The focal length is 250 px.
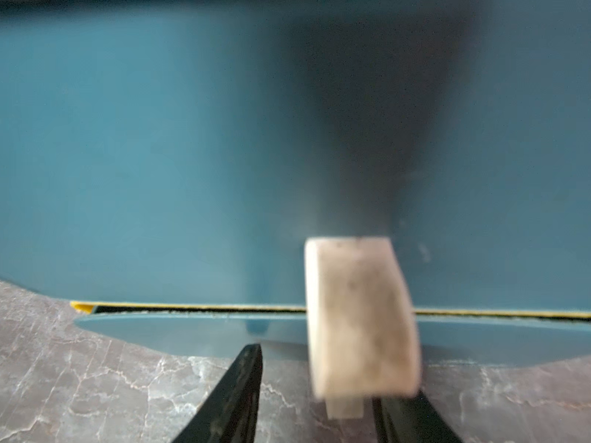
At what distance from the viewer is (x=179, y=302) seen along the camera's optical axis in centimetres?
8.1

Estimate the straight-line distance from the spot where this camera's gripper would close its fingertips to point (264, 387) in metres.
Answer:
0.055

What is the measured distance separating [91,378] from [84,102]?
17.3 centimetres

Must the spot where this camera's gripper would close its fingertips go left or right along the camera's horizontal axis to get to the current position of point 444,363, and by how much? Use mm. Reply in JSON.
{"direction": "right", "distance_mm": 68}

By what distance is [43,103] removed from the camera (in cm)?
3.5

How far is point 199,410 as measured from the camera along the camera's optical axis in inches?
2.62

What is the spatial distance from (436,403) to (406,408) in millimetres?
75

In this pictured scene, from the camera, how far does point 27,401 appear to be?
148 millimetres

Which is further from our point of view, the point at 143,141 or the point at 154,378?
the point at 154,378

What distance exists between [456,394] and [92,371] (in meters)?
0.198

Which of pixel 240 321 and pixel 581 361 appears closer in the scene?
pixel 240 321

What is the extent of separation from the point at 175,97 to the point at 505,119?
42 millimetres

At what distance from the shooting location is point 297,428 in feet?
0.401

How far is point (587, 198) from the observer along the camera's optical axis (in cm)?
3.5

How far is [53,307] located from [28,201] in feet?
0.589

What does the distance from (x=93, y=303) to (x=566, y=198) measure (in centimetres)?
12.7

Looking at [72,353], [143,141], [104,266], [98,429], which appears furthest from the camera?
[72,353]

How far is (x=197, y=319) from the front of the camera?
0.085 m

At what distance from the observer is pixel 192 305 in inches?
3.25

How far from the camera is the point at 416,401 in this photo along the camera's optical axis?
2.64 inches

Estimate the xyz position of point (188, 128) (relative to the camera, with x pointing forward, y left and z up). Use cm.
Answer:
(3.5, 1.5, 1.2)

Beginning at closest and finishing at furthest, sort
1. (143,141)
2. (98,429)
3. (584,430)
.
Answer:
(143,141), (584,430), (98,429)

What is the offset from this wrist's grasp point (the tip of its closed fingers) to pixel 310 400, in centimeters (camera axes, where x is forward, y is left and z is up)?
(3.1, -0.1, -3.5)

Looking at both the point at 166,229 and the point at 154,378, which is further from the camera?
the point at 154,378

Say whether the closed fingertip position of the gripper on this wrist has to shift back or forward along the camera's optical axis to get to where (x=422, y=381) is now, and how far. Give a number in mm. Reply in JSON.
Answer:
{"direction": "forward", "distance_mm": 27}

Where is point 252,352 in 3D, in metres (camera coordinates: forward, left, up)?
(0.089, 0.015, -0.042)

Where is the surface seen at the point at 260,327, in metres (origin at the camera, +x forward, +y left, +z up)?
(0.086, 0.012, -0.033)
